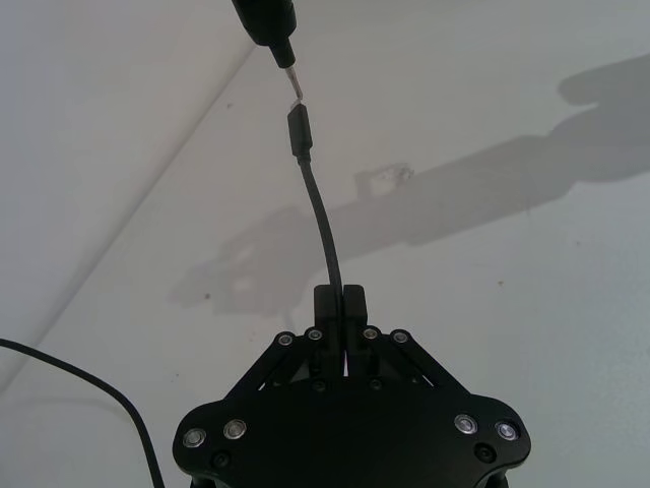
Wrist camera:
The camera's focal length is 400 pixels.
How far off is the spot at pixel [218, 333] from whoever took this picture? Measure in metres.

0.288 metres, roughly.

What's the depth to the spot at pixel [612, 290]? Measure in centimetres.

Approximately 22.1 centimetres.

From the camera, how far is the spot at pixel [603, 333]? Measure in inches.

Close to 8.2 inches.

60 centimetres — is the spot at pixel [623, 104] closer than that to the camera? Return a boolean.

true

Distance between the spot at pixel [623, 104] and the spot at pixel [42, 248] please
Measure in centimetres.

Somewhere around 53.5 centimetres.

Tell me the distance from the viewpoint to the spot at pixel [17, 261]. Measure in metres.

Roughly 0.378 metres from the viewpoint.

